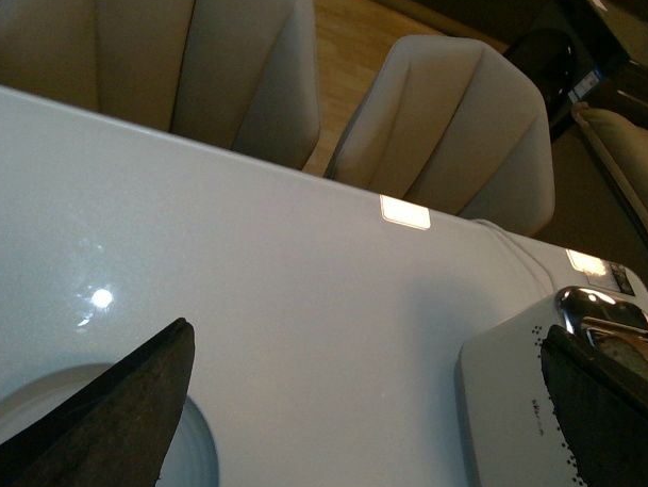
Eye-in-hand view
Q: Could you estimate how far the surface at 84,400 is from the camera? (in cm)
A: Its depth is about 7.1 cm.
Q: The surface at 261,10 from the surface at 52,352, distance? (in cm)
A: They're about 56.3 cm apart.
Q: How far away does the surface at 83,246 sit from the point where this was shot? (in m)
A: Estimated at 0.460 m.
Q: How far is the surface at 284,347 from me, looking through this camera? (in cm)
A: It's roughly 48.7 cm from the lens.
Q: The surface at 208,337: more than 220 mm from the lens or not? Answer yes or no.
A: Yes
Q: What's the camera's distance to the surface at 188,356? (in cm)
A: Maybe 9.8 cm.
